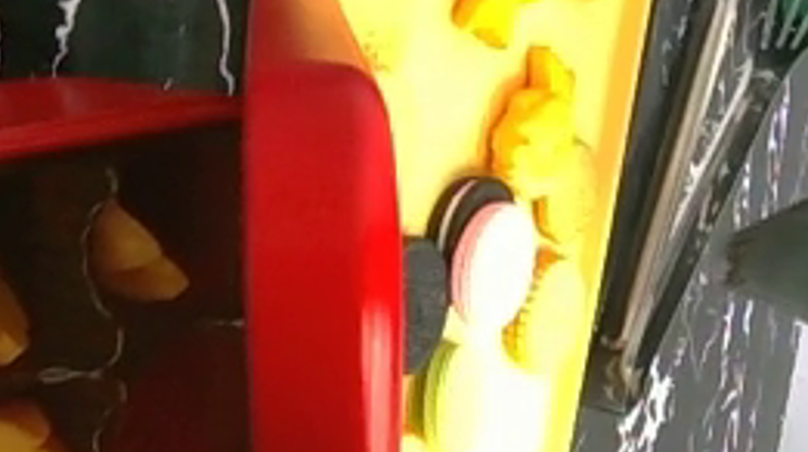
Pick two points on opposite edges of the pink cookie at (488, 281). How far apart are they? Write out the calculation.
Real size ≈ 4.2 cm
Edge pixels: (480, 325), (504, 203)
Apparent size = √((504 − 480)² + (325 − 203)²) = 124 px
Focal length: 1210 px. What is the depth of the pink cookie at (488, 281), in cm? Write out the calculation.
Depth = focal length × real size / apparent size = 1210 × 4.2 / 124 = 41.0 cm
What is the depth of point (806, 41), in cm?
63.2
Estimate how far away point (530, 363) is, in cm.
47.2
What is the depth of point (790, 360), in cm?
81.7
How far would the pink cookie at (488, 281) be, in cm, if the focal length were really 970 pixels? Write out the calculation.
Depth = focal length × real size / apparent size = 970 × 4.2 / 124 = 32.9 cm
